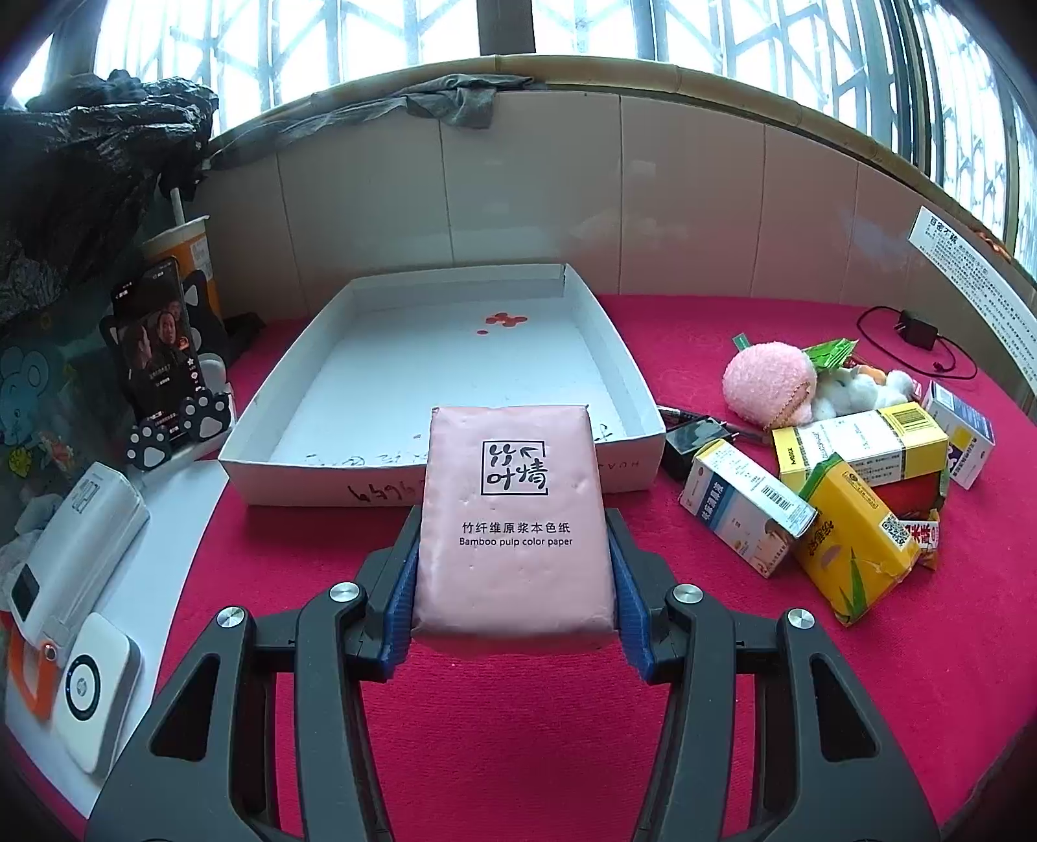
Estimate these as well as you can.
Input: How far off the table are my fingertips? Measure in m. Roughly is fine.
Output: 0.06
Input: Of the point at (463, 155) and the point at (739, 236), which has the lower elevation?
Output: point at (739, 236)
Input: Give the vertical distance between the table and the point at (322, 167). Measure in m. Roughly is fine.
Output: 0.18
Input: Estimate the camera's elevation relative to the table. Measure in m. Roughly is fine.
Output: 0.17
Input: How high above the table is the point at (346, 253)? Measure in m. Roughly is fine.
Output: 0.07
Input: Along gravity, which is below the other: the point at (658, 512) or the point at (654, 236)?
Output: point at (658, 512)
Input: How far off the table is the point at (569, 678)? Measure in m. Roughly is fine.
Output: 0.00
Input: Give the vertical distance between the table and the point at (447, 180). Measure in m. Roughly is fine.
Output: 0.14
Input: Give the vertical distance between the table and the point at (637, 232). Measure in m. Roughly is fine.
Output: 0.08
